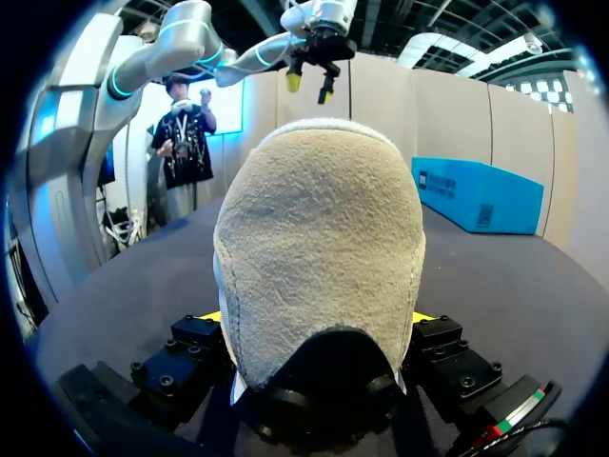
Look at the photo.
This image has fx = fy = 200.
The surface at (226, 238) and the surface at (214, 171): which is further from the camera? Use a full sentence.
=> Comparing how far the surface at (226, 238) and the surface at (214, 171) are from the camera, the farther is the surface at (214, 171).
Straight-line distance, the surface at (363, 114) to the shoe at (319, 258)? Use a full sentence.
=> The actual distance between the surface at (363, 114) and the shoe at (319, 258) is close to 1700 mm.
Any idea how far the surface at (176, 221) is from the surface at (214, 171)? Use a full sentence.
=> The vector from the surface at (176, 221) to the surface at (214, 171) has a length of 1681 mm.
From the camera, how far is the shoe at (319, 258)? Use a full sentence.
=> The distance from the camera to the shoe at (319, 258) is 56 mm.
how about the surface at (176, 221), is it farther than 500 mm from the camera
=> no
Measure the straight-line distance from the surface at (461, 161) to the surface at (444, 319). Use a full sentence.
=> From the surface at (461, 161) to the surface at (444, 319) it is 396 mm.
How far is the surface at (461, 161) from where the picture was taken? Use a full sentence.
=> In camera coordinates, the surface at (461, 161) has a depth of 321 mm.
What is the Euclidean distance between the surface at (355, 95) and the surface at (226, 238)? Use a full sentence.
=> The segment joining the surface at (355, 95) and the surface at (226, 238) has a length of 1719 mm.
